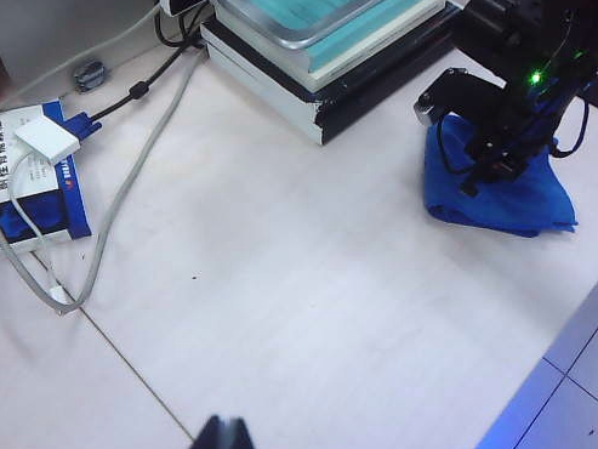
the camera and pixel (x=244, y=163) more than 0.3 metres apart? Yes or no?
yes

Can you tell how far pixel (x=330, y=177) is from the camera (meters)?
0.643

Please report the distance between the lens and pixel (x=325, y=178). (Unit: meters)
0.641

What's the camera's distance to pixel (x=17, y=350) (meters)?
0.509

